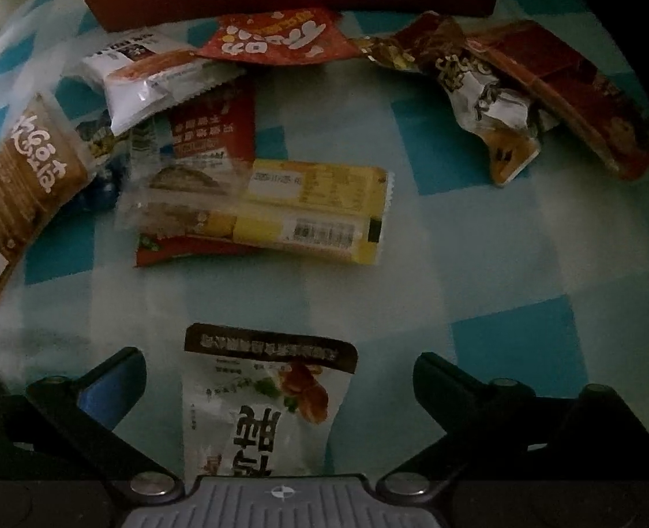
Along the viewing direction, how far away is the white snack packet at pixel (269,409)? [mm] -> 168 millimetres.
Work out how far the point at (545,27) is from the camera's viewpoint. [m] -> 0.213 metres.
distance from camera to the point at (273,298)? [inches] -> 7.3 inches.
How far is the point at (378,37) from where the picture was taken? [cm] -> 22.3 centimetres.
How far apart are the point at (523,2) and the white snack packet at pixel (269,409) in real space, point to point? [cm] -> 28.4 centimetres.
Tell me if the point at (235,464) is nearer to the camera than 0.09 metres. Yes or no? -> No.
